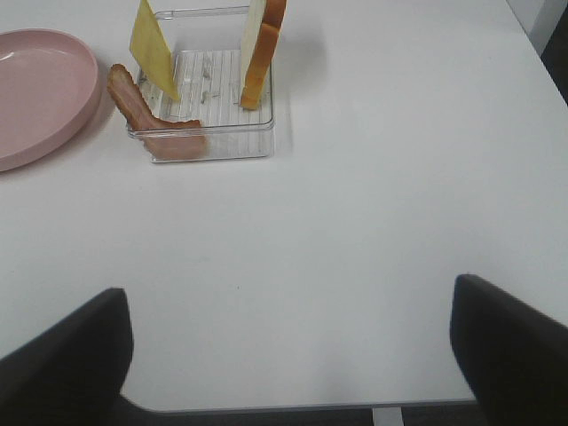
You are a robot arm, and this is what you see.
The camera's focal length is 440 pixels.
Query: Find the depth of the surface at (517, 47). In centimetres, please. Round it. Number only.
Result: 51
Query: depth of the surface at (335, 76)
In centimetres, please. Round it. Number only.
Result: 50
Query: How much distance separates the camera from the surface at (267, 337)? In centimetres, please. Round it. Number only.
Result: 34
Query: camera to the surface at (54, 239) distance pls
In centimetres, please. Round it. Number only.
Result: 39
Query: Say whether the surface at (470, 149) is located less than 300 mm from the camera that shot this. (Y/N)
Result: N
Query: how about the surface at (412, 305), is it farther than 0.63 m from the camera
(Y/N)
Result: N
